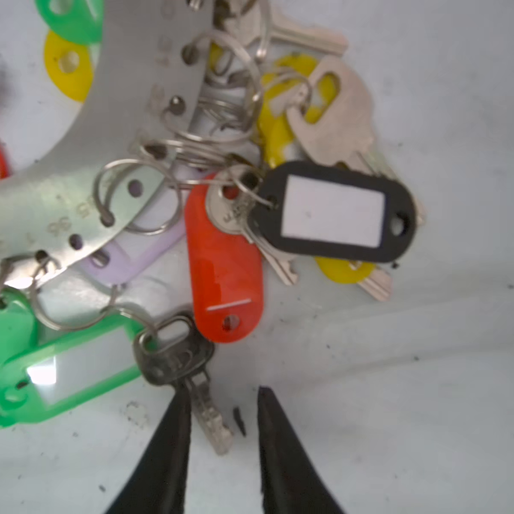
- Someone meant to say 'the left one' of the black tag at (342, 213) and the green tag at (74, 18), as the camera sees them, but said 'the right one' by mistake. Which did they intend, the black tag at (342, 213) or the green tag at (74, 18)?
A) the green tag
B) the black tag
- A) the green tag
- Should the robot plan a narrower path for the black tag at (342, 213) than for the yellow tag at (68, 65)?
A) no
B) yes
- A) no
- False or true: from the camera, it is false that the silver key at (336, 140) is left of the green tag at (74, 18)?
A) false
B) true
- B) true
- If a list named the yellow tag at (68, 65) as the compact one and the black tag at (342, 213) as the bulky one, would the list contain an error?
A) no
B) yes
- A) no
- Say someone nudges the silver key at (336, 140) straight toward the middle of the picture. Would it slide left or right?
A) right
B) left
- B) left
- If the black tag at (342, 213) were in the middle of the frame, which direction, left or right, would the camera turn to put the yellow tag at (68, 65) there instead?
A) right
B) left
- B) left
